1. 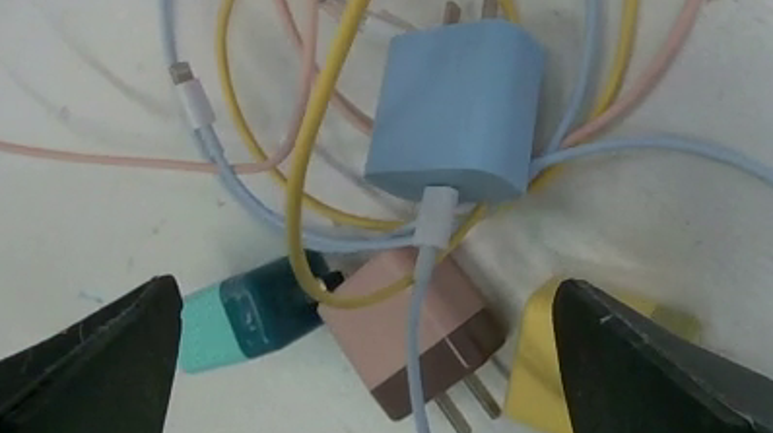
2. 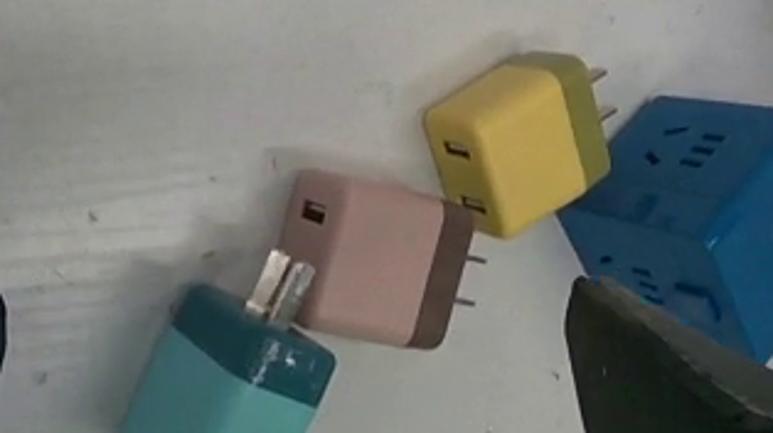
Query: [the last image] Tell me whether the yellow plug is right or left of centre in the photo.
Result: right
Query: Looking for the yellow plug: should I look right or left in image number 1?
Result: right
